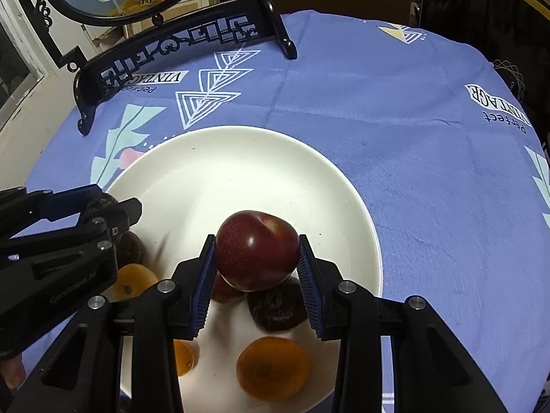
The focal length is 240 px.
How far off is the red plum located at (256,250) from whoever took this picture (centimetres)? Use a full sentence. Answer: The z-distance from the camera to the red plum located at (256,250) is 9.5 centimetres.
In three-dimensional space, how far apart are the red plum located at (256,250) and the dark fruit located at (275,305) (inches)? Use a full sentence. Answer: The red plum located at (256,250) and the dark fruit located at (275,305) sit about 2.8 inches from each other.
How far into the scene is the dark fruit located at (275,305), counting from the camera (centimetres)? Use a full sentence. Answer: The dark fruit located at (275,305) lies at roughly 14.1 centimetres from the camera.
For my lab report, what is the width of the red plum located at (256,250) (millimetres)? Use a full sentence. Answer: Width-wise, the red plum located at (256,250) comes in at 37 millimetres.
